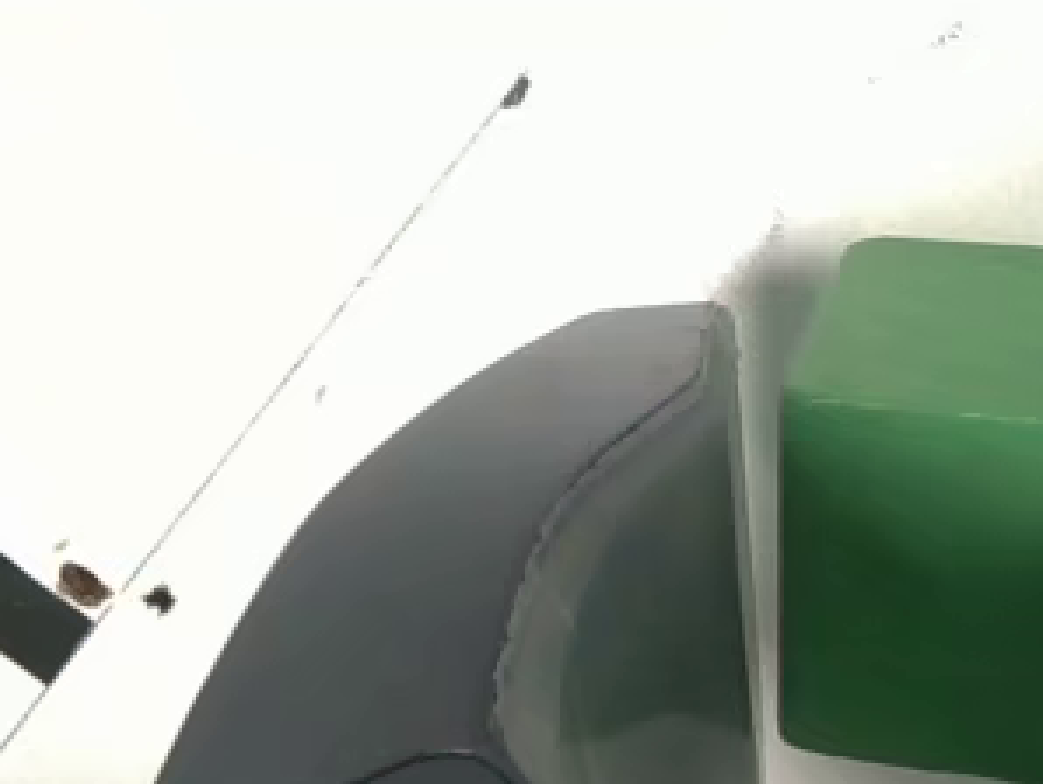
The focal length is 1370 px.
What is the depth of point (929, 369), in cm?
11.8
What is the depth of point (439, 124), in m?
0.157
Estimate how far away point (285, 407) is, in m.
0.182
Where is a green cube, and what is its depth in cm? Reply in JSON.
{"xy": [1020, 516], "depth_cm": 11.2}
